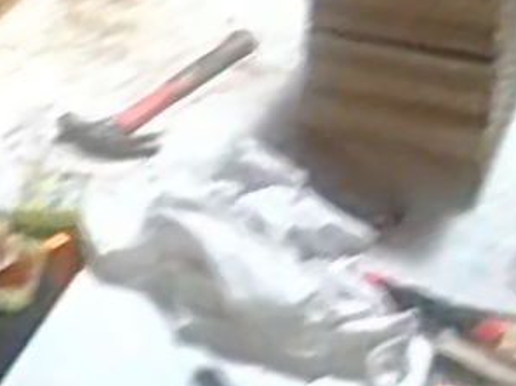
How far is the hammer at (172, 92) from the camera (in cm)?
130.1
